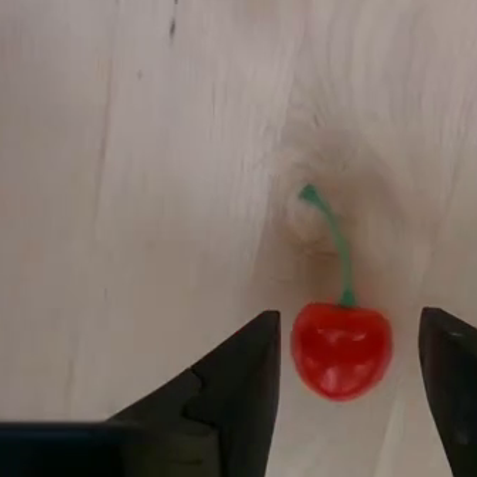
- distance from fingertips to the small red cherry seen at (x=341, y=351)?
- The fingertips are 0.6 centimeters from the small red cherry seen at (x=341, y=351).
